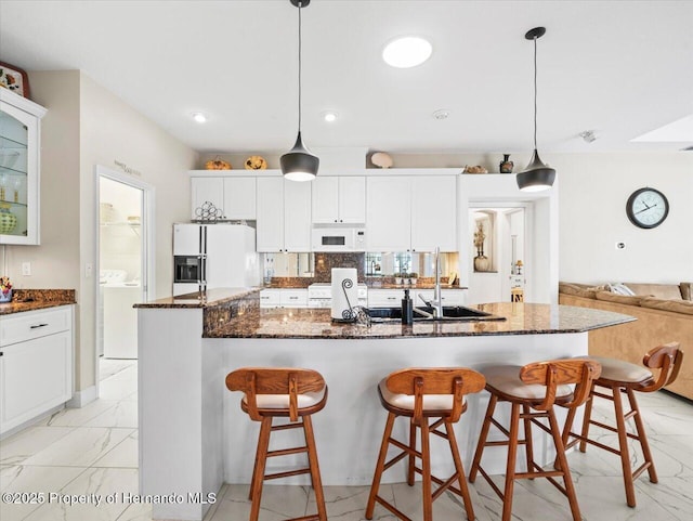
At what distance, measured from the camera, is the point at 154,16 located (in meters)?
2.16

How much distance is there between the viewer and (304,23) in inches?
86.9

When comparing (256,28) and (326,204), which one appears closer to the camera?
(256,28)

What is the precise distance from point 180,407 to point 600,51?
352 cm

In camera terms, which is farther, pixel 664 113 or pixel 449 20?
pixel 664 113

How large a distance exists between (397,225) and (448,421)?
132 inches

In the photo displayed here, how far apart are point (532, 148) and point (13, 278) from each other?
582 centimetres

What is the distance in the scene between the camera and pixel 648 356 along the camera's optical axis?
185cm

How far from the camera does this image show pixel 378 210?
4.60 m

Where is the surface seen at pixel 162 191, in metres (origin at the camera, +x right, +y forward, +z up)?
(-2.13, 4.01, 0.80)

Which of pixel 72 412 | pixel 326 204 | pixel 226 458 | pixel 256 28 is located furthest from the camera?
pixel 326 204

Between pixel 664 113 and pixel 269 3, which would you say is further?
pixel 664 113

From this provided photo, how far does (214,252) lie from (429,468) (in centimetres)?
348

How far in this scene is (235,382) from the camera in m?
1.42

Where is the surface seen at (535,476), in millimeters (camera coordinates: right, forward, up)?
(878, 1604, -1001)

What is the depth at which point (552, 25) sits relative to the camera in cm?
221

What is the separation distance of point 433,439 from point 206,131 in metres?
3.95

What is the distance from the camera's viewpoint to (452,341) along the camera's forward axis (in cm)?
193

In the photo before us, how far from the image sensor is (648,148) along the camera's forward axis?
4.74 m

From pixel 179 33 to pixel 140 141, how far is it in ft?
5.43

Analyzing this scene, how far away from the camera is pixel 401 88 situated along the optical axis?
9.94 ft

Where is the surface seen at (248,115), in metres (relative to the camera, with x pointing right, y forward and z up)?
(-1.03, 3.62, 1.52)

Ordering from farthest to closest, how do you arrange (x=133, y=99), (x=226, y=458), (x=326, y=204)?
(x=326, y=204), (x=133, y=99), (x=226, y=458)
